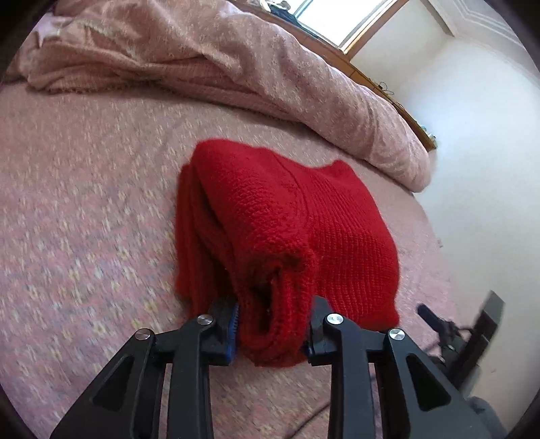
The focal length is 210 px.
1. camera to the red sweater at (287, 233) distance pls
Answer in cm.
about 8.7 cm
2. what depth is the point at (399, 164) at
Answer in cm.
about 55.9 cm
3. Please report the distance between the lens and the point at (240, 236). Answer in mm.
about 91 mm
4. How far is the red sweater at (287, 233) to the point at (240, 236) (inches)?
about 0.8 in
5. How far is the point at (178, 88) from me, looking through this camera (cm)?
about 27.1 cm
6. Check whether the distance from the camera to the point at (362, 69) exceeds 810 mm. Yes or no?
yes
